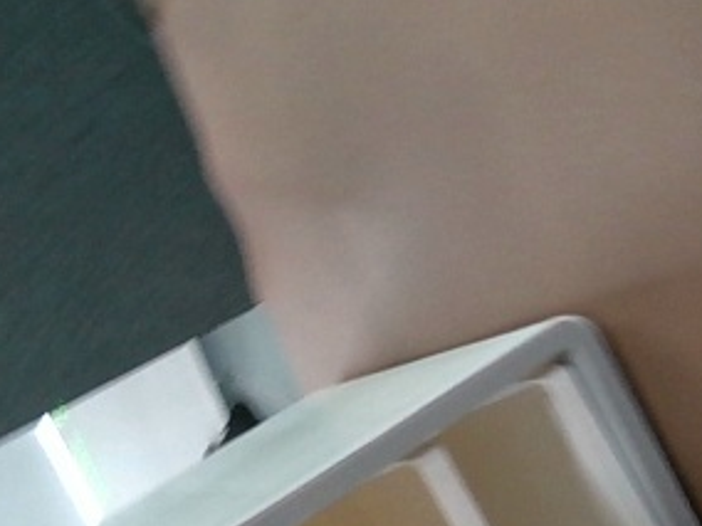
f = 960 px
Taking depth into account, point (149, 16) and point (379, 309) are 29 centimetres apart.
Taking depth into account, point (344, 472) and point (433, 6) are 19 centimetres apart.
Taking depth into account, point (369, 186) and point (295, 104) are 7 centimetres apart.
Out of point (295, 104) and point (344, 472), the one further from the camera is point (295, 104).
